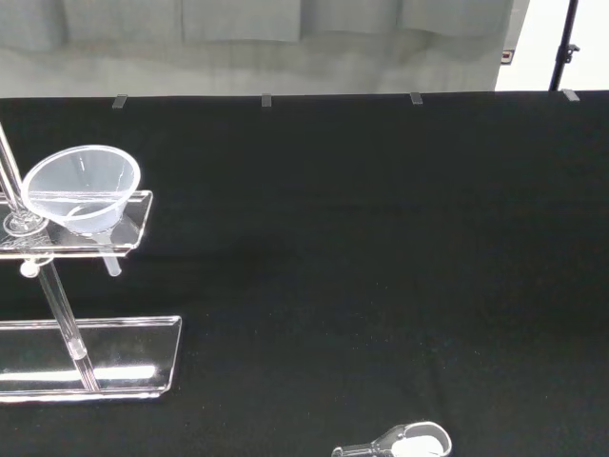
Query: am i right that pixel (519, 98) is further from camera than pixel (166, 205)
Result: Yes
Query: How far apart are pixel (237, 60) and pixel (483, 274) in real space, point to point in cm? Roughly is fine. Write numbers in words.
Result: Eighty-seven centimetres
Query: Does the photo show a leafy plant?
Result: No
